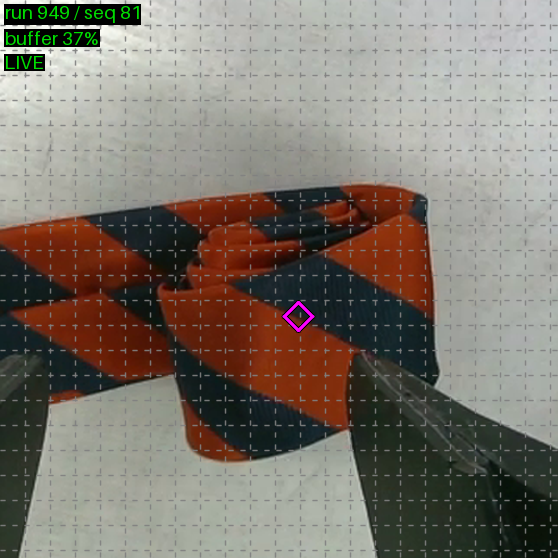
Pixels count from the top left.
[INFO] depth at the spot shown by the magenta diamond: 7 inches
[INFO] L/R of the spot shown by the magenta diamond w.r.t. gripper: Right
